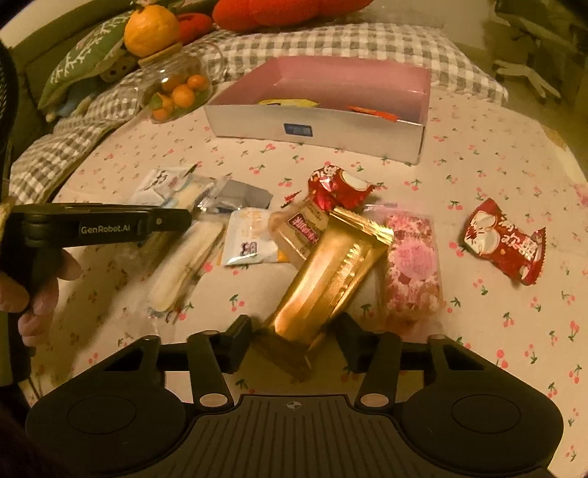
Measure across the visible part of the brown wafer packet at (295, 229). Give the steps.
Actual span ≈ 3.8 cm
Opposite edges: (279, 249), (316, 205)
Apparent span = √((316 − 279)² + (249 − 205)²) = 57 px
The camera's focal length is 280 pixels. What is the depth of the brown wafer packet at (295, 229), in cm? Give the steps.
Distance = focal length × actual span ÷ apparent span = 280 × 3.8 ÷ 57 = 18.7 cm
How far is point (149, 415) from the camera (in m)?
0.046
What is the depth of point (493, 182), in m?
0.214
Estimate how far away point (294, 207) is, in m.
0.184
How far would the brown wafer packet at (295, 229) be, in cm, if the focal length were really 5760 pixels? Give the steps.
Distance = focal length × actual span ÷ apparent span = 5760 × 3.8 ÷ 57 = 384.0 cm
